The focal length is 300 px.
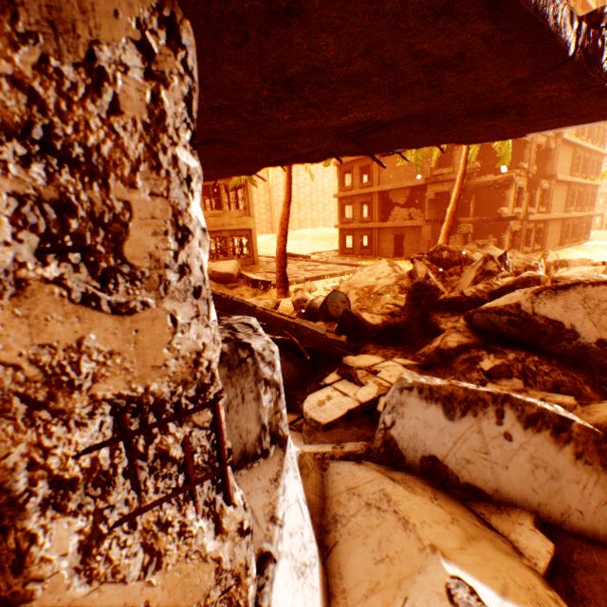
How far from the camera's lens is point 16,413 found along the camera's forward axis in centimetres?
59

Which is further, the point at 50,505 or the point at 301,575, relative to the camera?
the point at 301,575

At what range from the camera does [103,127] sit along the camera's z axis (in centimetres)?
58

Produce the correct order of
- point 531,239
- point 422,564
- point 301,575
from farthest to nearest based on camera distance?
point 531,239 → point 422,564 → point 301,575

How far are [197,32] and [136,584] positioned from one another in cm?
190

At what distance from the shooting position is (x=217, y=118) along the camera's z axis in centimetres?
220

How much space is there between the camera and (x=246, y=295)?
42.1ft

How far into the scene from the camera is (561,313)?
3682mm

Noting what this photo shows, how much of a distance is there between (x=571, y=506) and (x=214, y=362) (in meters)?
2.47

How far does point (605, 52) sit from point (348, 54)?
70.4 inches

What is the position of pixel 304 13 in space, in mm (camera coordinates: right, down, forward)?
(6, -1137, 1191)

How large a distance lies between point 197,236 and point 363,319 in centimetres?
472

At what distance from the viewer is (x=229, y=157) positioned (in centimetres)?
378

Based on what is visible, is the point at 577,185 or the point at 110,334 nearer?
the point at 110,334

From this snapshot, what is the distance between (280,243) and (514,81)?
1079 centimetres

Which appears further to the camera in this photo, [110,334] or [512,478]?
[512,478]

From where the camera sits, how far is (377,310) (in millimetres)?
6180

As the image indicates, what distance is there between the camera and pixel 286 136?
279 centimetres

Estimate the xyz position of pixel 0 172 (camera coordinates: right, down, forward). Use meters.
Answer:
(-0.52, -0.22, 0.52)

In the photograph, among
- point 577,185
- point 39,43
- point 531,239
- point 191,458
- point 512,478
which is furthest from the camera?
point 577,185

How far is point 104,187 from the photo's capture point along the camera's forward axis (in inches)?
23.4

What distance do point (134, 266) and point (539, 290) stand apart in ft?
14.9

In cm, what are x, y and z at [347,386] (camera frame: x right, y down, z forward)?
(52, 98, 359)
